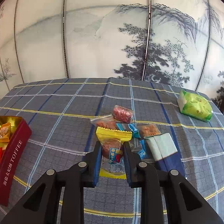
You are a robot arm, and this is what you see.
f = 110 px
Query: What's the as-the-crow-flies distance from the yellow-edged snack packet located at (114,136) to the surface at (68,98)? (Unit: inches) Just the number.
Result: 11.7
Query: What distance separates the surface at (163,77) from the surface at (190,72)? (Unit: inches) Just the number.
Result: 9.3
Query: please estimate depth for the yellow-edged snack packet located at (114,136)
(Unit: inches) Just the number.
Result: 4.8
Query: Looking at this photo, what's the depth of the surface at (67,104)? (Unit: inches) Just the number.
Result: 13.0
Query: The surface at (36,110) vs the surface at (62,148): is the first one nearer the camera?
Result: no
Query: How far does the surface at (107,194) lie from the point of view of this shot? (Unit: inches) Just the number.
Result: 5.4
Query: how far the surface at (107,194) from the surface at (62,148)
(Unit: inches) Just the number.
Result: 5.3
